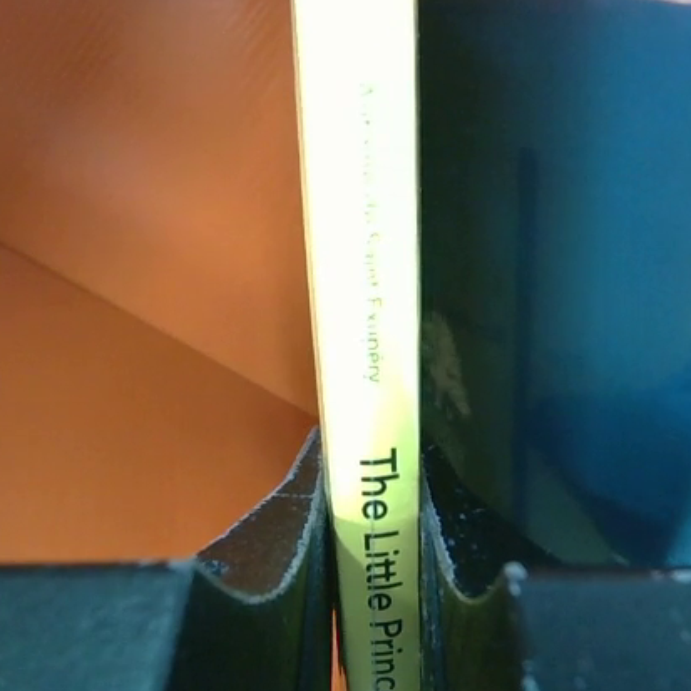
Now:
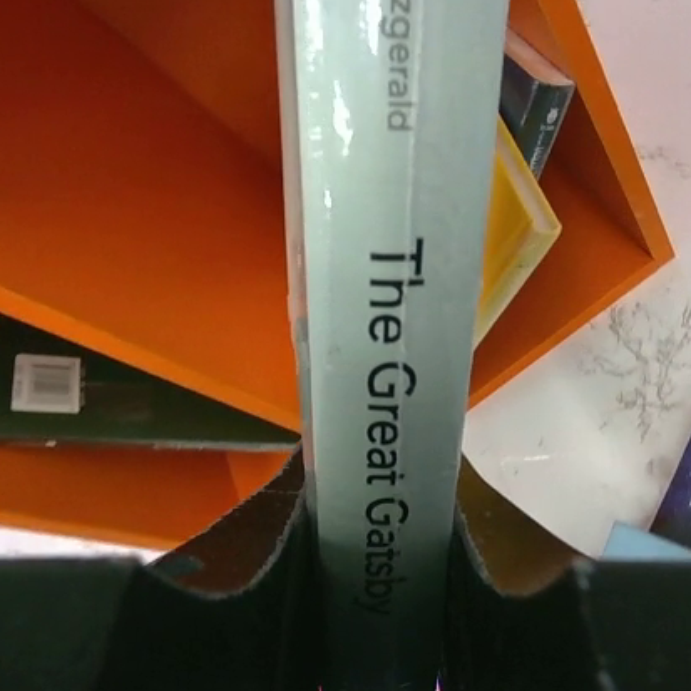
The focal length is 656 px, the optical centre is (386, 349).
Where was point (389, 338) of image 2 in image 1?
moved
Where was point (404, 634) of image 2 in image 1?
moved
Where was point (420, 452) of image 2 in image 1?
moved
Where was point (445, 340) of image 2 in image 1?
moved
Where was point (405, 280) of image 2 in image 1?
moved
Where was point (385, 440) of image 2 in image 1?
moved
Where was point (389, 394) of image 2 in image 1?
moved
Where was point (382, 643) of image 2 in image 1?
moved
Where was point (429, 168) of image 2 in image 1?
moved
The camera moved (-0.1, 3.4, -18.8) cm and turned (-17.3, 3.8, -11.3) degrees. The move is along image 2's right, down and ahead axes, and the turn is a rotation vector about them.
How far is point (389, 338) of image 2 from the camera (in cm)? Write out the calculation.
In image 1: it moved, so can't triangulate
Depth by eye ~ 7.8 cm
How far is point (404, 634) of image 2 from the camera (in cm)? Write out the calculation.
In image 1: it moved, so can't triangulate
Depth by eye ~ 10.0 cm
